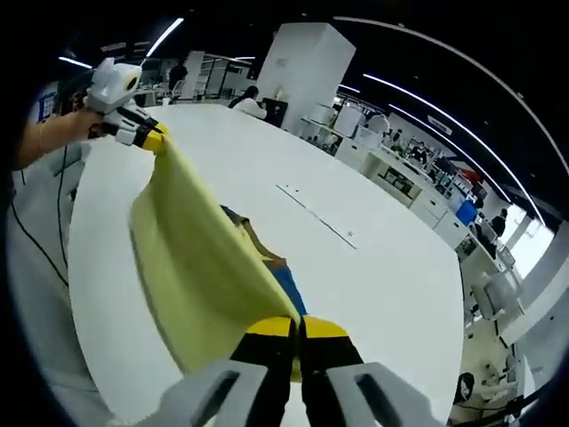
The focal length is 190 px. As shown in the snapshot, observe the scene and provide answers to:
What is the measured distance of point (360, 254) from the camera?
428 millimetres

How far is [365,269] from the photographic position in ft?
1.294

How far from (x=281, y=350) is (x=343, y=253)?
1.167 feet

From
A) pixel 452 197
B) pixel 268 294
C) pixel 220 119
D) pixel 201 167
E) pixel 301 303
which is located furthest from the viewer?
pixel 452 197

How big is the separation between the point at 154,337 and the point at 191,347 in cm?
6.0

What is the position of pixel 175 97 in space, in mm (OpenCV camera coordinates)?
(-3358, -3743, 3543)

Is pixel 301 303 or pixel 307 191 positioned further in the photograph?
pixel 307 191

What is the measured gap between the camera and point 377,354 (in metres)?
0.242

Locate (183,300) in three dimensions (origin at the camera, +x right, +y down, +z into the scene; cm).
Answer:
(-12.4, 8.0, 17.5)

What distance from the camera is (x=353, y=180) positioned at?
2.754 ft

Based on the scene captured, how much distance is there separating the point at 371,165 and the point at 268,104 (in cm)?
168.8

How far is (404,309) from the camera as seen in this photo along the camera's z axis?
0.338 m

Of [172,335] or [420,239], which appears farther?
[420,239]

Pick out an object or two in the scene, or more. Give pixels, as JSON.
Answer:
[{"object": "multicoloured template", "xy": [272, 267]}]

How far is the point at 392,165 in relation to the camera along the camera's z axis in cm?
204.5

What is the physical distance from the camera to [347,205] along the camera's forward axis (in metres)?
0.598

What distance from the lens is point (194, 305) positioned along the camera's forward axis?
170 millimetres

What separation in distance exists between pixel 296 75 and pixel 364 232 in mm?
2734
